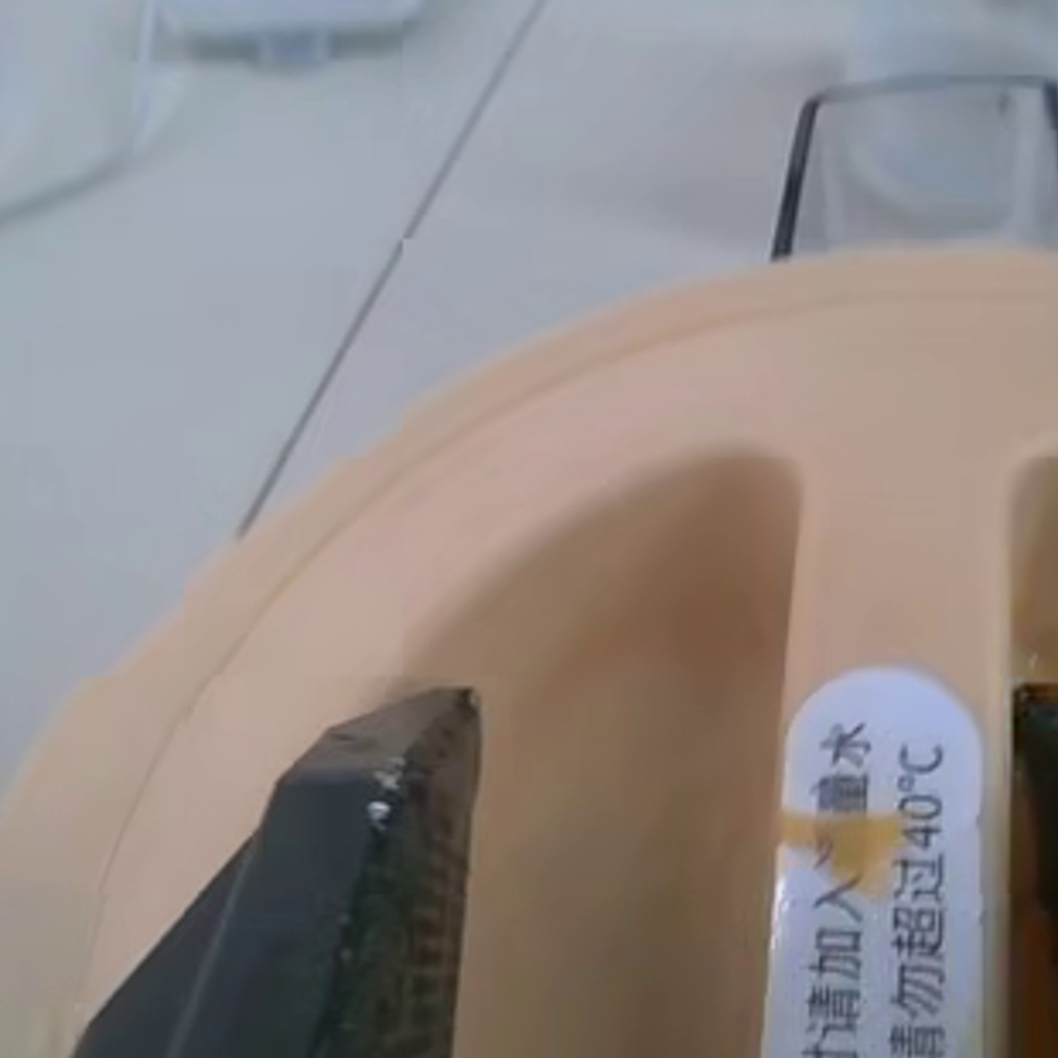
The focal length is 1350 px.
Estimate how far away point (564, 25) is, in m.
0.43
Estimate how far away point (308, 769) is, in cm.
8.5
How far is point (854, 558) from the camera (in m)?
0.11
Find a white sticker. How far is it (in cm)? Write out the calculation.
Pixel: (868, 981)
Edge pixels: (769, 998), (981, 998)
Size in the image = 981 - 769 = 212 px
Physical size ≈ 1.3 cm
Distance from the camera = focal length × physical size / size in the image = 1350 × 1.3 / 212 = 8.3 cm
